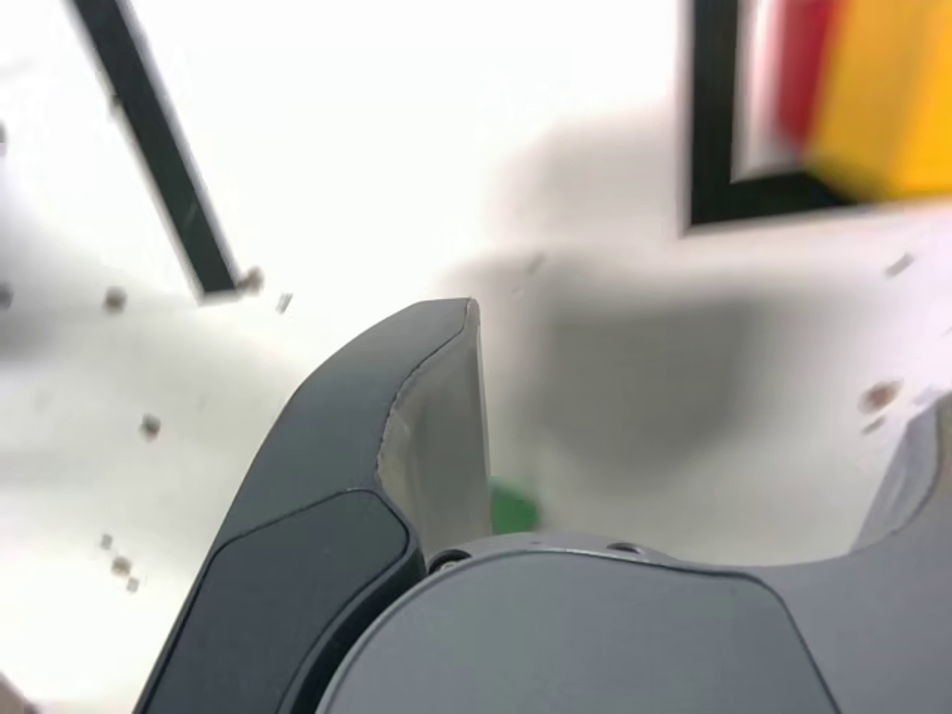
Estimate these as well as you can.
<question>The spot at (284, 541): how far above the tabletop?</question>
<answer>Relative to the tabletop, the height of the spot at (284, 541) is 15.7 cm.</answer>
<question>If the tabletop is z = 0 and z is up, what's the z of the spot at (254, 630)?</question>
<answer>Measured up from the tabletop, the spot at (254, 630) is at 16.8 cm.</answer>
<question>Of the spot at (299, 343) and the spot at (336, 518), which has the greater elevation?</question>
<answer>Of the spot at (299, 343) and the spot at (336, 518), the spot at (336, 518) is higher.</answer>
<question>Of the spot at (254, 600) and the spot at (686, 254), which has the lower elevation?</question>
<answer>Of the spot at (254, 600) and the spot at (686, 254), the spot at (686, 254) is lower.</answer>
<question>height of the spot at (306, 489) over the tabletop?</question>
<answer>Relative to the tabletop, the height of the spot at (306, 489) is 14.9 cm.</answer>
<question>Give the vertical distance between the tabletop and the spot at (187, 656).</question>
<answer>Relative to the tabletop, the height of the spot at (187, 656) is 17.1 cm.</answer>
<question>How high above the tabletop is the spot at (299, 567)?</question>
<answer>Relative to the tabletop, the height of the spot at (299, 567) is 16.1 cm.</answer>
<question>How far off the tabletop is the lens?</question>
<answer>The camera is 20.3 cm above the tabletop.</answer>
